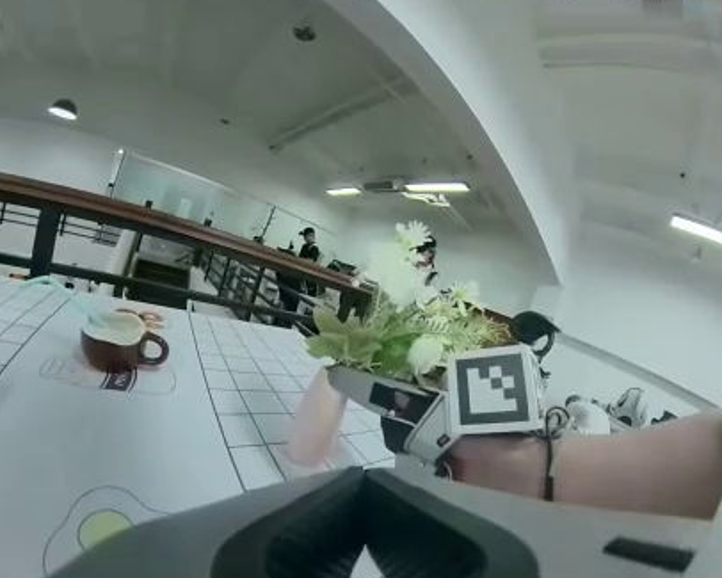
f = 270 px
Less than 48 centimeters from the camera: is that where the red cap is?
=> The camera can't see the red cap from here.
